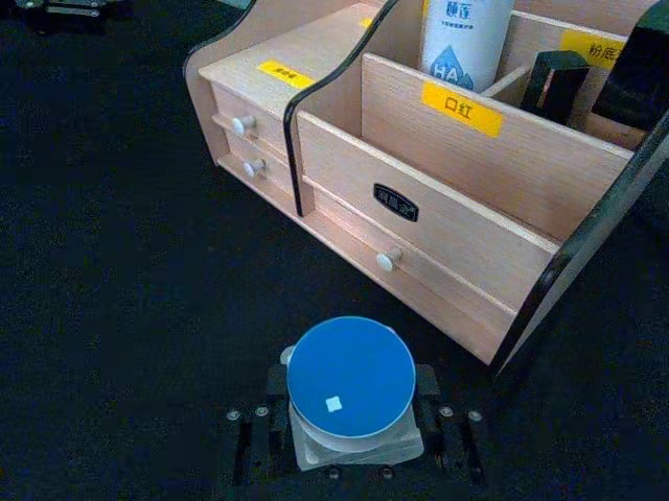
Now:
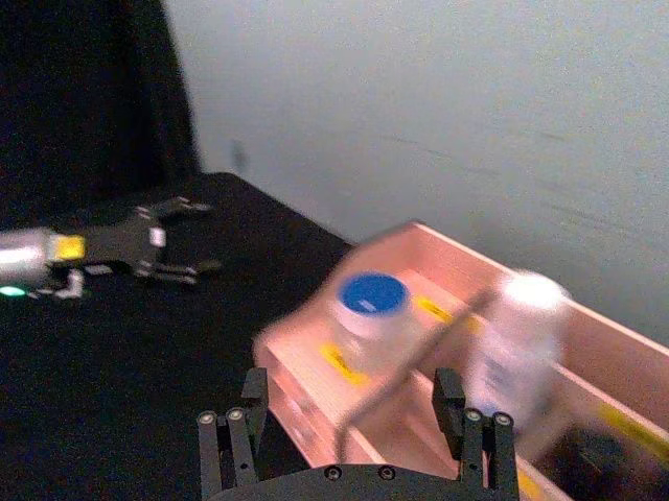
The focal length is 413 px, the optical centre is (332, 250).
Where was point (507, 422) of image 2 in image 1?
on the gripper
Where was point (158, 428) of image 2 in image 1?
[98, 195]
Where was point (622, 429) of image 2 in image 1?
[581, 53]
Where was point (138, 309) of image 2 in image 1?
[53, 105]
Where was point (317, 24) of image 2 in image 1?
out of view
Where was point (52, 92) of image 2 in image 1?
out of view
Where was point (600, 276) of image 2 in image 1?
out of view
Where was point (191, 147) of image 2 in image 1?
out of view
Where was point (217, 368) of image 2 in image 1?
[155, 141]
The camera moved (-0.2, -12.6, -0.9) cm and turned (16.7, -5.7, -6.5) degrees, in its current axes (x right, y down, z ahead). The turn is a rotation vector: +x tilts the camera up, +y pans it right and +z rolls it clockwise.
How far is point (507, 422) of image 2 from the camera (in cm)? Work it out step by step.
Match in image 1: it moves with the camera, so can't triangulate
Depth by eye ≈ 13.4 cm
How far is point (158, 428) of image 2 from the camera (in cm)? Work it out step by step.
Match in image 1: (98, 195)
Lens distortion: small
Corrected for the turn = (98, 195) rotated by (-16.7, 5.7, 6.5) degrees = (151, 293)
Disparity in y = 293 − 428 = -135 px
Pixels from centre = 293 − 250 = 43 px
Depth = (focal length × move down − pixels from centre × move ahead) ÷ disparity = (413 × (-12.6) − 43 × (-0.9)) ÷ (-135) = (-5203.8 − (-38.7)) ÷ (-135) = -5165.1 ÷ (-135) = 38.3 cm
